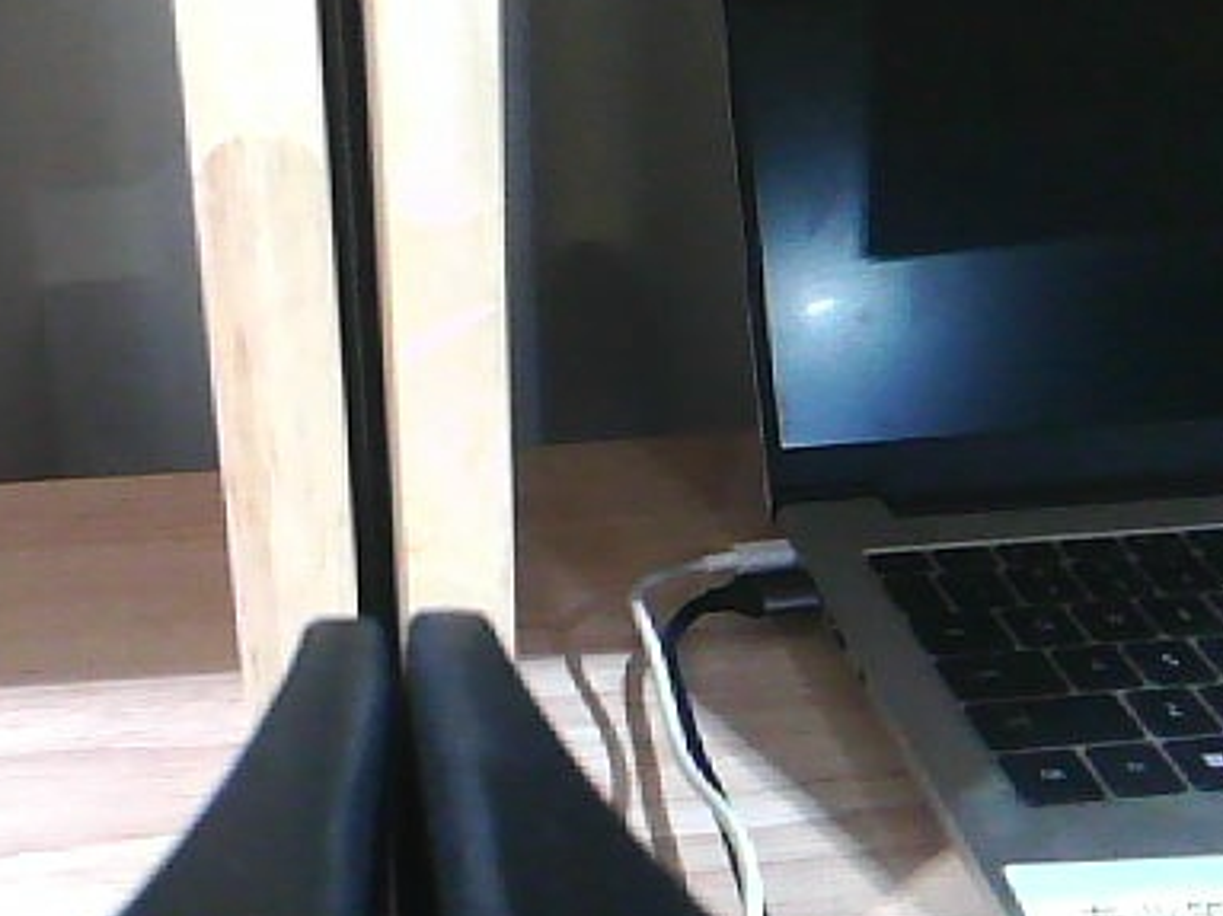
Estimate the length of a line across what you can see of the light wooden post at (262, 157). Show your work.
Physical span ≈ 1.6 cm
Edges: (192, 165), (322, 151)
Span in pixels = √((322 − 192)² + (165 − 151)²) = 131 px
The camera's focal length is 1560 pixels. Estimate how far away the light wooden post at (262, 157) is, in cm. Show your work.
Distance from the camera = focal length × physical span ÷ span in pixels = 1560 × 1.6 ÷ 131 = 19.1 cm
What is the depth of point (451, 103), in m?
0.190
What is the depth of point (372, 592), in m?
0.212
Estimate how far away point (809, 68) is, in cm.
47.6
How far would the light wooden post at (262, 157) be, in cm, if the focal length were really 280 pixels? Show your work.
Distance from the camera = focal length × physical span ÷ span in pixels = 280 × 1.6 ÷ 131 = 3.4 cm
